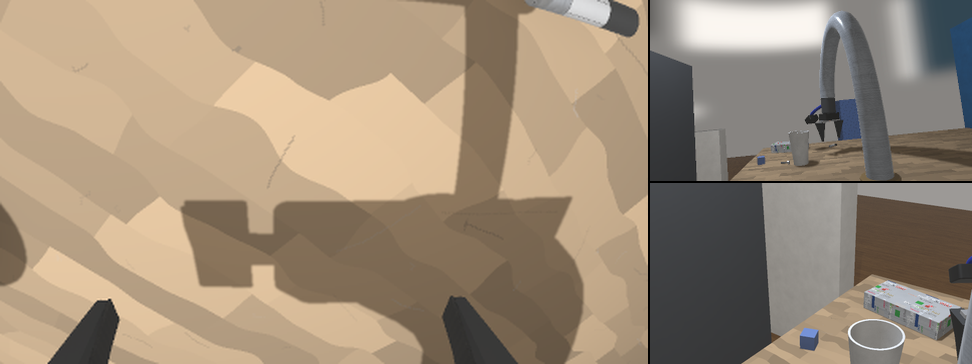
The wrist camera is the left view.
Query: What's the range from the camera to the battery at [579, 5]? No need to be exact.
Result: ~11 cm
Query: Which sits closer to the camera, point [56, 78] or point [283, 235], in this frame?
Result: Point [56, 78]
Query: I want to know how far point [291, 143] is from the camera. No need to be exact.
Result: ~14 cm
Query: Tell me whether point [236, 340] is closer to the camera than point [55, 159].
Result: No
